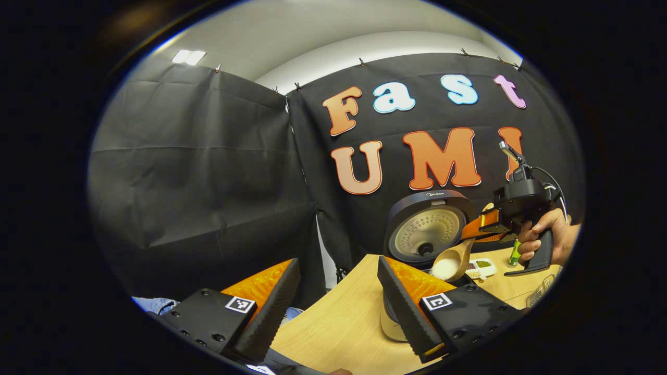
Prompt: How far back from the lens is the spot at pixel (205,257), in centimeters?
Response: about 43.0 centimeters

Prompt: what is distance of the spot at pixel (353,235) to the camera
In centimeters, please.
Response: about 106.6 centimeters

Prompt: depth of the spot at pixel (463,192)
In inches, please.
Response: about 23.4 inches

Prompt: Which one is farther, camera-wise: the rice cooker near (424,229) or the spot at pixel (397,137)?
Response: the spot at pixel (397,137)

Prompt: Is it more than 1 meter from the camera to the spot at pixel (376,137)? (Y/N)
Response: N

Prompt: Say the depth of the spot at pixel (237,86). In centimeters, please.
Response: about 66.1 centimeters

